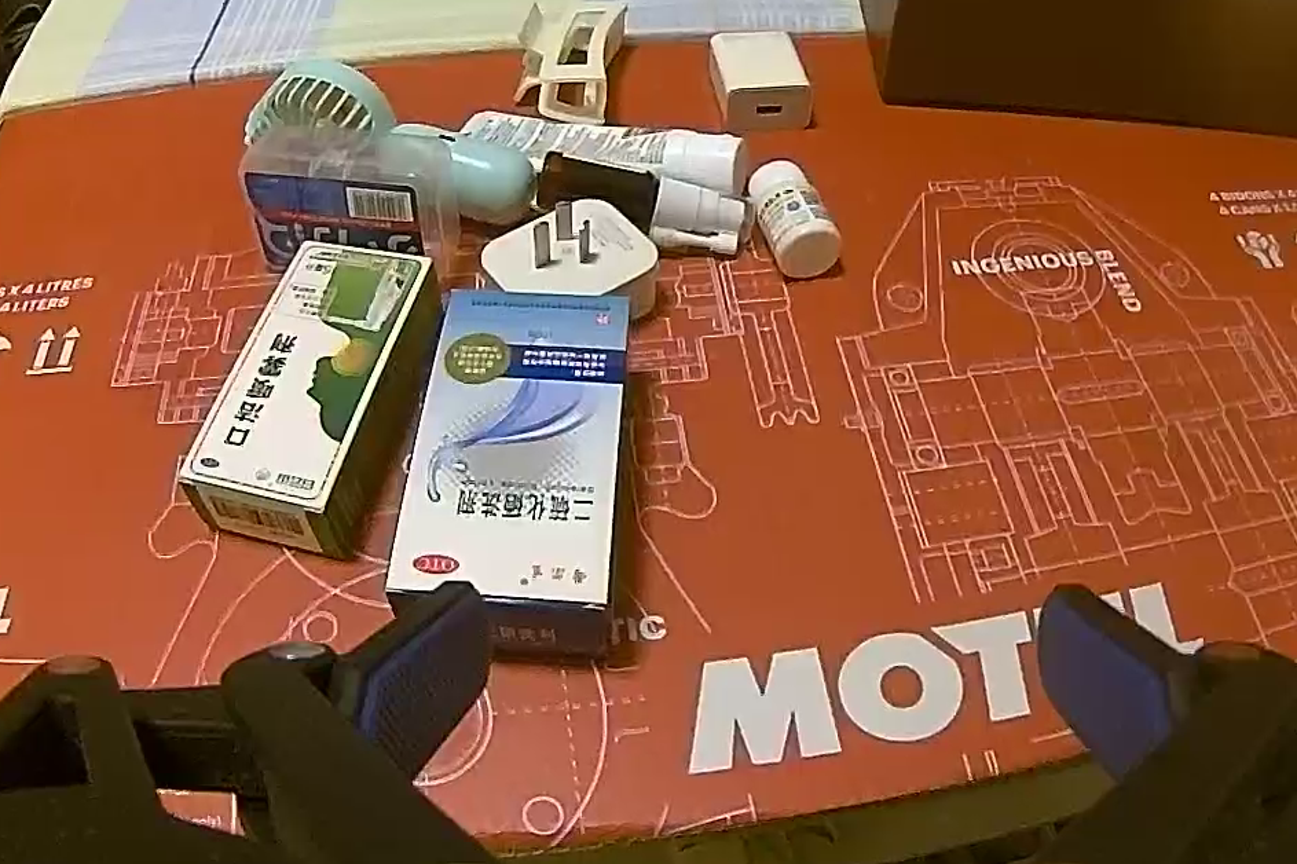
If a spotlight crossed the photo starting at the left edge, would it light the mint hand fan after or before lighting the centre? Before
If a scanner moves across this frame right to left, which of the mint hand fan or the beige hair clip gets scanned earlier? The beige hair clip
If you rotated the image a half turn, which side of the white plug would the small white bottle at [794, 215] be on, right or left? Left
Which side of the white plug, left or right in the camera view, faces away from the small white bottle at [794, 215]? Left
